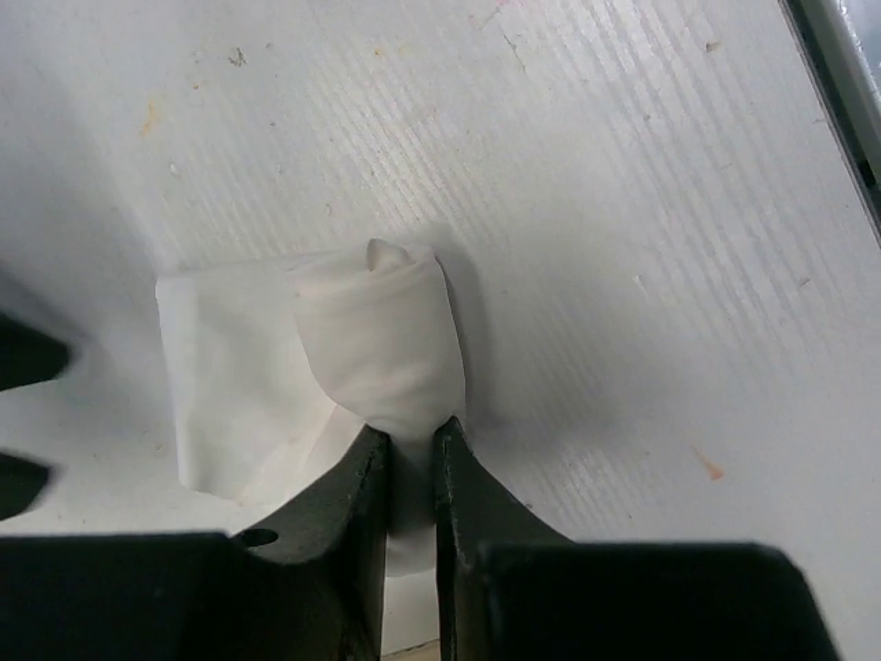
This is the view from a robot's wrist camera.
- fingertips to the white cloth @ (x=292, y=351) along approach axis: 1.7 centimeters
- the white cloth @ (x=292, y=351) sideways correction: left 3.6 centimeters
